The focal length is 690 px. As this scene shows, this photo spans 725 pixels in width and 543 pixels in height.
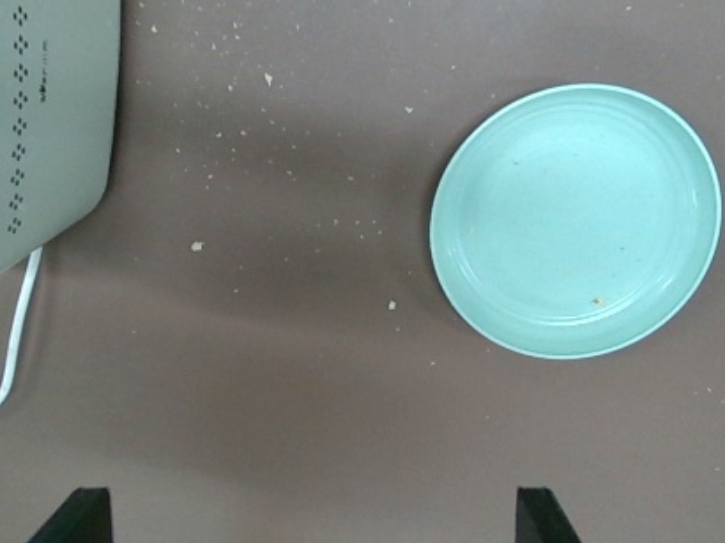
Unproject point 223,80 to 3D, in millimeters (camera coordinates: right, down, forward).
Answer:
(-95, -131, 463)

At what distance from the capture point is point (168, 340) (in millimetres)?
537

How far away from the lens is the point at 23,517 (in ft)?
1.984

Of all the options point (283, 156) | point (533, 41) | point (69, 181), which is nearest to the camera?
point (69, 181)

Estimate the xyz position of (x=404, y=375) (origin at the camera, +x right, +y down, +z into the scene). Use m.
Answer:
(0.033, 0.081, 0.542)

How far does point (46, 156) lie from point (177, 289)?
0.568 feet

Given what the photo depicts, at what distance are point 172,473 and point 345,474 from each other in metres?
0.146

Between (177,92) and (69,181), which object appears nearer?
(69,181)

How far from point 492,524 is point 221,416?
0.810ft

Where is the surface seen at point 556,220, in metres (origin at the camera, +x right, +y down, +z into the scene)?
(0.138, -0.037, 0.487)

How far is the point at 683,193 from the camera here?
0.471m

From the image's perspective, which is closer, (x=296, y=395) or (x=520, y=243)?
(x=520, y=243)

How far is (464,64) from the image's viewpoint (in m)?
0.455

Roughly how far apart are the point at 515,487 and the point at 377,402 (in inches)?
5.52

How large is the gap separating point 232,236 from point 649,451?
0.375 meters

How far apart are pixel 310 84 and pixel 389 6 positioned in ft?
0.242

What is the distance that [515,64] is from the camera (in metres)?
0.454

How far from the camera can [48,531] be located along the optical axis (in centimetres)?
13.0

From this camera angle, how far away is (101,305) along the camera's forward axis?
20.77 inches

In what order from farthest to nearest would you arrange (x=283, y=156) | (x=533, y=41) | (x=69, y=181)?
1. (x=283, y=156)
2. (x=533, y=41)
3. (x=69, y=181)

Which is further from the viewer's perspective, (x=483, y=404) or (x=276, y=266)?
(x=483, y=404)

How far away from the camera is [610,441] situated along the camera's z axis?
21.92 inches

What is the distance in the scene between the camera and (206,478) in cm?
58.3
